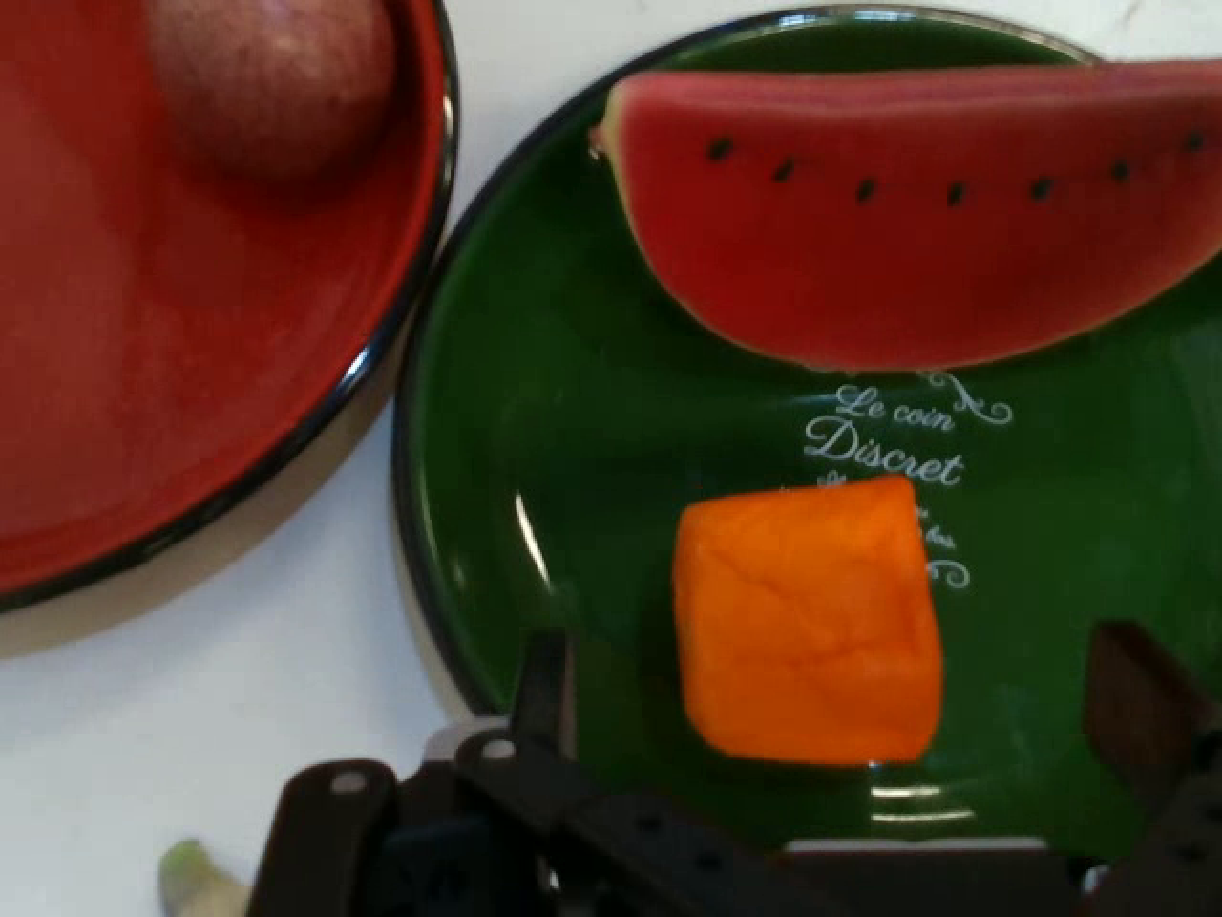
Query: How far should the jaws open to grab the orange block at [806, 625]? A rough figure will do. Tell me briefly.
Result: Approximately 48 mm.
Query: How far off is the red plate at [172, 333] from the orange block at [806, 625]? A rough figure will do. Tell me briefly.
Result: Roughly 186 mm.
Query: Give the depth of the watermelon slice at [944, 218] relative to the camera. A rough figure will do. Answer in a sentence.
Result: The depth is 250 mm.
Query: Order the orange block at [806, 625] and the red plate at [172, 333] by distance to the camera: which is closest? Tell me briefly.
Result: Looks like the orange block.
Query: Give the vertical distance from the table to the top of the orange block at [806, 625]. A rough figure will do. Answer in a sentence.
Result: Its top is 62 mm up.
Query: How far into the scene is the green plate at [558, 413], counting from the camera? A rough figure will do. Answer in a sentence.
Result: The green plate at [558, 413] sits about 289 mm away.
